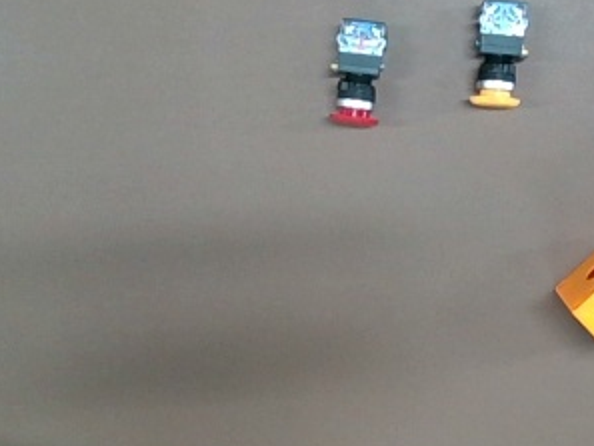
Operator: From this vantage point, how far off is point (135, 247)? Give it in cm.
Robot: ~66.5 centimetres
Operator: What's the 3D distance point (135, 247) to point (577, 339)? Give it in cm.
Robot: ~37.7 centimetres
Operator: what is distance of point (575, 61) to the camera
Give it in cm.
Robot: ~58.6 centimetres
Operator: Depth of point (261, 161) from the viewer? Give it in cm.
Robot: ~63.7 centimetres
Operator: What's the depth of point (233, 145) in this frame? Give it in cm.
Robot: ~63.8 centimetres
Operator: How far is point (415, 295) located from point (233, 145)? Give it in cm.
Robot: ~19.2 centimetres
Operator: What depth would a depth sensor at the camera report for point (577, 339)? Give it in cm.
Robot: ~62.4 centimetres
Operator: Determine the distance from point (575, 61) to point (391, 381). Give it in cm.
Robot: ~30.4 centimetres
